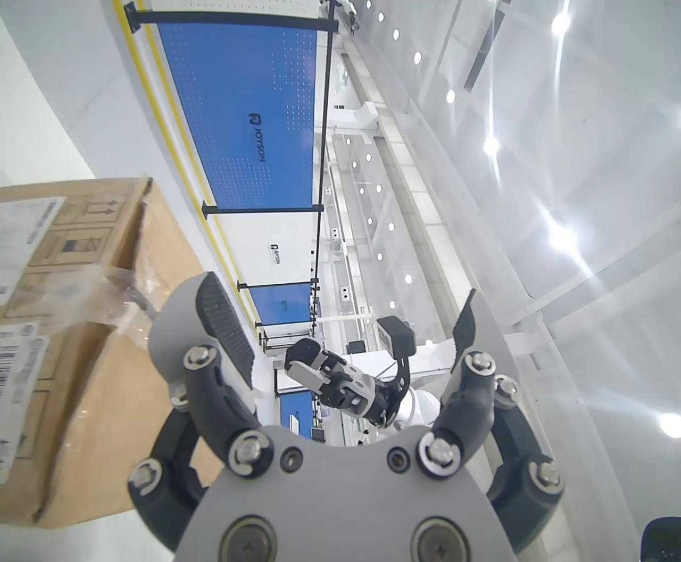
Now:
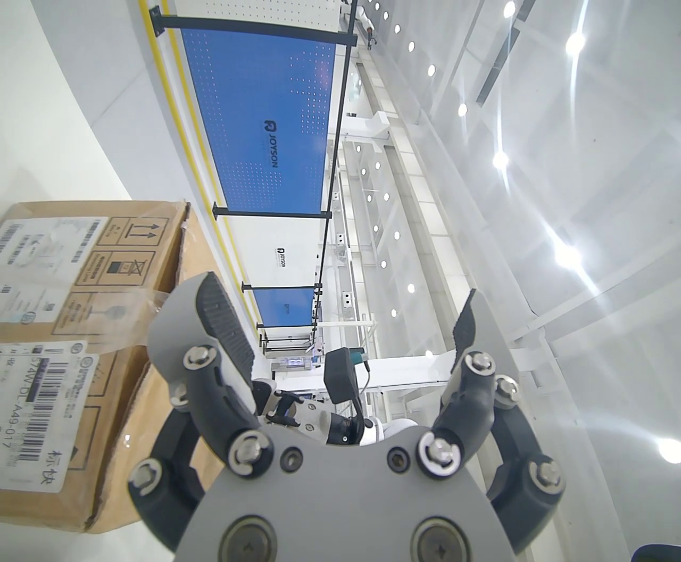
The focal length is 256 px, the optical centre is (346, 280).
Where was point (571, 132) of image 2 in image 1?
[560, 114]
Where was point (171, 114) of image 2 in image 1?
[153, 112]
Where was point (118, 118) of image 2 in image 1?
[97, 118]
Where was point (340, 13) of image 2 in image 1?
[320, 1]
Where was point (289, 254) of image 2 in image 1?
[283, 250]
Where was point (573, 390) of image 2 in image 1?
[573, 371]
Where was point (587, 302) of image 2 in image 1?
[582, 284]
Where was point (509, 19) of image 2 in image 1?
[493, 2]
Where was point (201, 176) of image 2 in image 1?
[188, 175]
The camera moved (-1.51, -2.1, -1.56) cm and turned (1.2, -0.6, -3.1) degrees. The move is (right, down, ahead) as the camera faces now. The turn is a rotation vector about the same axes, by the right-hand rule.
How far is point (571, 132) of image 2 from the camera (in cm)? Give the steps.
Match in image 1: (560, 114)
Lens distortion: too large to triangulate
Depth by eye ≈ 405.7 cm
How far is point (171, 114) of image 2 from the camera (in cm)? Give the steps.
Match in image 1: (153, 112)
Lens distortion: too large to triangulate
Depth by eye ≈ 159.9 cm
